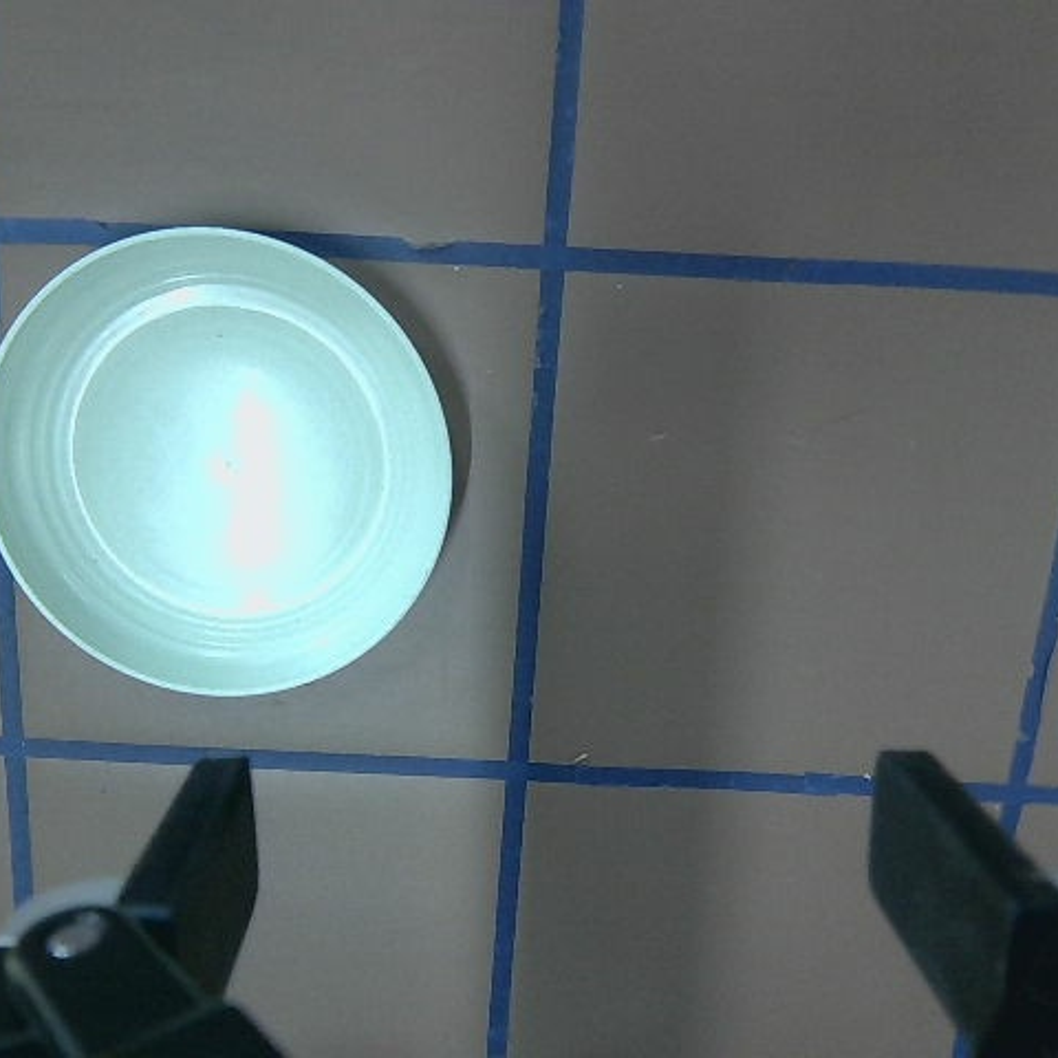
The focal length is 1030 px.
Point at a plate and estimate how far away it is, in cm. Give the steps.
Pixel: (212, 441)
Opposite edges: (112, 666), (316, 258)
Apparent size = sqrt((316 - 112)^2 + (666 - 258)^2) = 456 px
Physical size: about 19.4 cm
Depth = focal length * physical size / apparent size = 1030 * 19.4 / 456 = 43.8 cm
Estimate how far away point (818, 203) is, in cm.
42.5
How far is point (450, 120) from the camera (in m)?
0.417
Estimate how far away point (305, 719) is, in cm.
48.2
